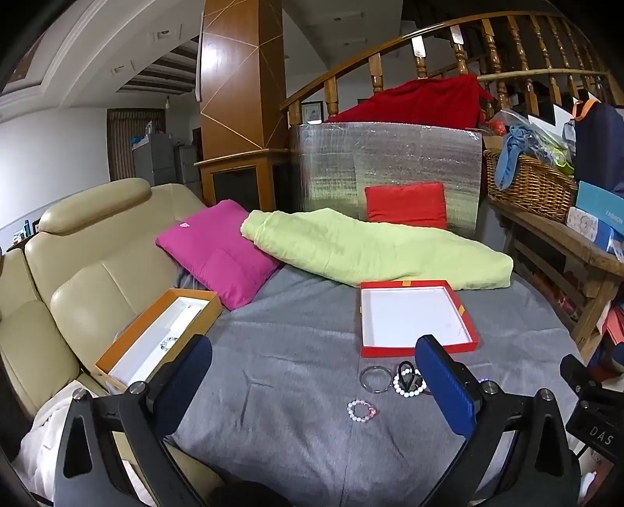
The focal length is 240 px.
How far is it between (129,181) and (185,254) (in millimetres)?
460

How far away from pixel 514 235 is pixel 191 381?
1.496 metres

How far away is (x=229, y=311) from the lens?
640 millimetres

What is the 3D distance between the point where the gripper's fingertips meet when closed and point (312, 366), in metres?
0.356

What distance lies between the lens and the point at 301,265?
2.383ft

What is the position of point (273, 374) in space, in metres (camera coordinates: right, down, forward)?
(-0.076, 0.211, 0.438)

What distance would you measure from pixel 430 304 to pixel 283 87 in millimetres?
1392

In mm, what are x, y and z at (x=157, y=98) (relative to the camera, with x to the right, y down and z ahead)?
(-3133, -3433, 3179)

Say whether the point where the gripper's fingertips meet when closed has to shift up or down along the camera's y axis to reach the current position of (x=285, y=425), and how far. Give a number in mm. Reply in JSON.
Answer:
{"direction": "down", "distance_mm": 230}

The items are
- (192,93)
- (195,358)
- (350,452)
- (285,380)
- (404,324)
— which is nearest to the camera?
(195,358)

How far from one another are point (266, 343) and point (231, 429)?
0.724 feet

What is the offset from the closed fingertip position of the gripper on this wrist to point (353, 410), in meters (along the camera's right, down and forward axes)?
(0.071, 0.208, 0.223)

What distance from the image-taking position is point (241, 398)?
388 millimetres

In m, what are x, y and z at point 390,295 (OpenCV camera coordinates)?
(0.222, 0.077, 0.649)

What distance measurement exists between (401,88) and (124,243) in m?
1.398

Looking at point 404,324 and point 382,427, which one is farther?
point 404,324

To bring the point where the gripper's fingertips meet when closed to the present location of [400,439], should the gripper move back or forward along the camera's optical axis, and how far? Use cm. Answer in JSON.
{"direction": "forward", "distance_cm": 15.9}

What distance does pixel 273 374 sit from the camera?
43.8 cm

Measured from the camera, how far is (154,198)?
0.875 m

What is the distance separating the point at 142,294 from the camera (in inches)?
23.68

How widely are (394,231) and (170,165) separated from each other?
14.656ft

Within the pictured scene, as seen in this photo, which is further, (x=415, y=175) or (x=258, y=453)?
(x=415, y=175)

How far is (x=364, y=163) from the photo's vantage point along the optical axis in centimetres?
112.4

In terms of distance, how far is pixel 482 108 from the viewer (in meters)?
0.804

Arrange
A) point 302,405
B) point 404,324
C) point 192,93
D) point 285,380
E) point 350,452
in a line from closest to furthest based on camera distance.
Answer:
point 350,452, point 302,405, point 285,380, point 404,324, point 192,93

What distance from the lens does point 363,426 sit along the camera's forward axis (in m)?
0.324
